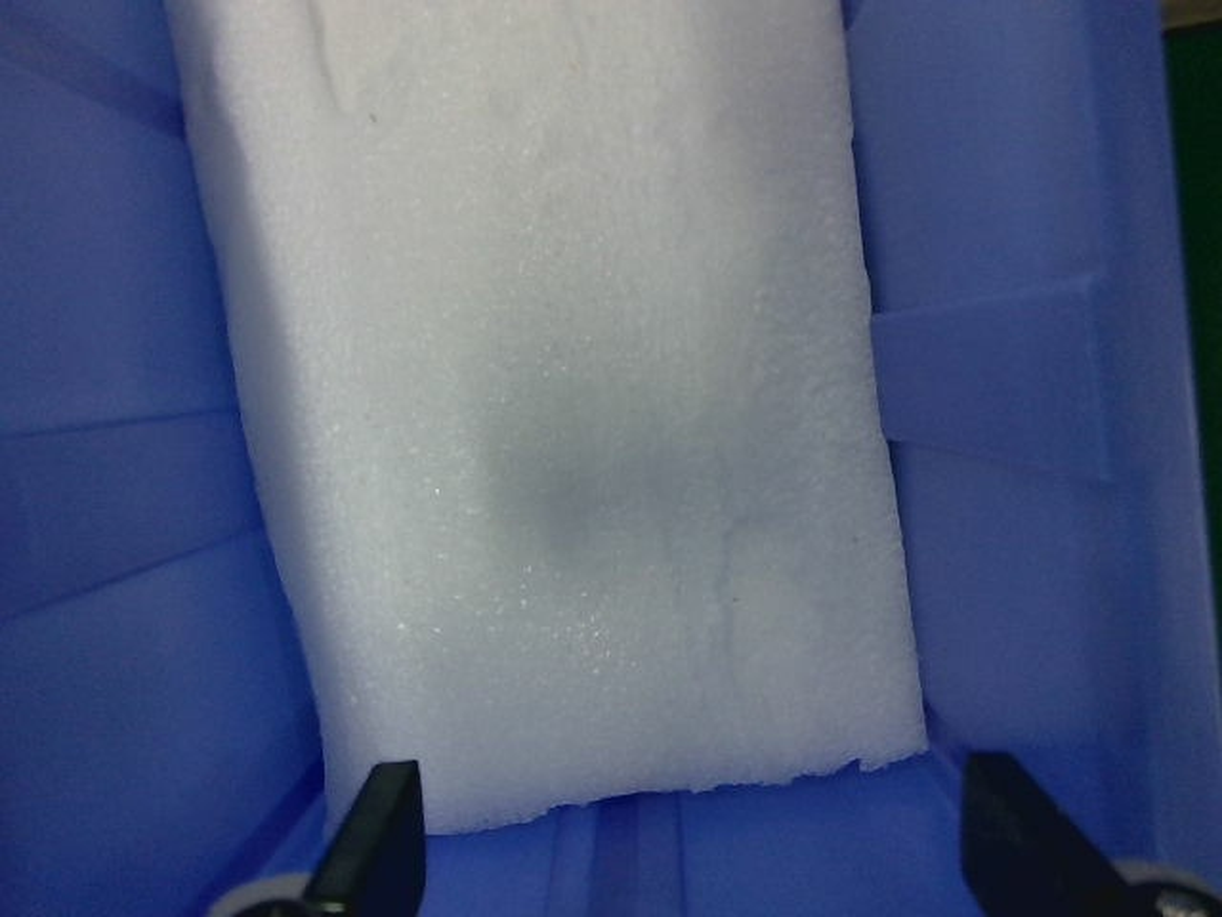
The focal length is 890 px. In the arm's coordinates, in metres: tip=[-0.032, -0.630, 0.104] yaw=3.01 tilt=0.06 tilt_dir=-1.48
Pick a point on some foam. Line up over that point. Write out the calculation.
Foam: at (541, 243)
Going straight down, the gripper lands at: (669, 661)
Offset right in the image ≈ -0.032 m
Offset up in the image ≈ 0.111 m
Image right, in the arm's axes = (cos(yaw), sin(yaw)) = (cos(3.01), sin(3.01)) = (-0.991, 0.131)
Image up, in the arm's axes = (-sin(yaw), cos(yaw)) = (-0.131, -0.991)
Move = offset right * image right + offset up * image up = -0.032 * (-0.991, 0.131) + 0.111 * (-0.131, -0.991) = (0.017, -0.114) m
New position = tip + move = (-0.032, -0.630) + (0.017, -0.114) = (-0.015, -0.744) m
Length of the move = sqrt(0.017^2 + (-0.114)^2) = 0.115 m
Lined up before moving (within 0.02 m)? 0.115 >= 0.02, so no
